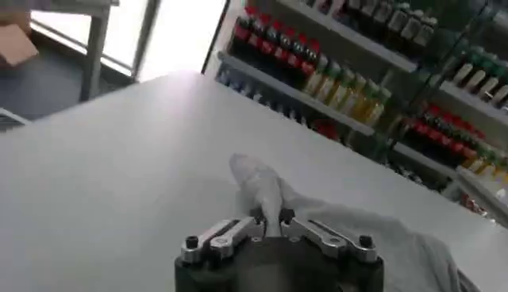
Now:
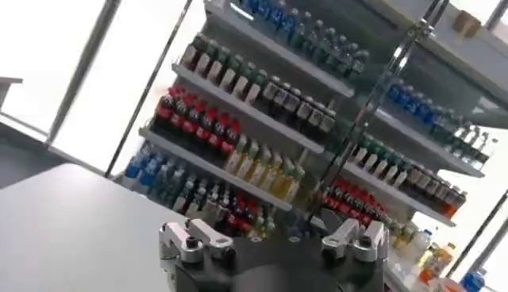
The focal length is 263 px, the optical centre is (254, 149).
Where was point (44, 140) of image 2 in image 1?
[129, 73]
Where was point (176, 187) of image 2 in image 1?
hidden
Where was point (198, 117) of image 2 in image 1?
[277, 36]
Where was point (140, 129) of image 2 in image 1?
[219, 53]
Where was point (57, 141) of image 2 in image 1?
[140, 74]
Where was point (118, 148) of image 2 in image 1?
[202, 72]
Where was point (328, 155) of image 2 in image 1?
[421, 74]
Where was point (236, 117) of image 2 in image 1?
[315, 34]
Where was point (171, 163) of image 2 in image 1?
[248, 89]
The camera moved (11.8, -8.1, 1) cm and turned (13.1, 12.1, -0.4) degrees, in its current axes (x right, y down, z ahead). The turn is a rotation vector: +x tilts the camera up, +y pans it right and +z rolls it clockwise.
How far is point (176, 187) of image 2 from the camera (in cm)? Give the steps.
In image 1: hidden, so can't triangulate
Depth by eye ≈ 135.5 cm
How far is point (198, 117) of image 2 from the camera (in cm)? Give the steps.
In image 1: (277, 36)
Lens distortion: small
Corrected for the turn = (277, 36) rotated by (-13.1, -12.1, 0.4) degrees = (222, 102)
Disparity in x = 222 - 198 = 24 px
Pixels from centre = 222 - 254 = -32 px
Depth = (focal length · move right - pixels from centre · move ahead) / disparity = (263 · 11.8 - (-32) · 1) / 24 = (3103.4 - (-32)) / 24 = 3135.4 / 24 = 130.6 cm
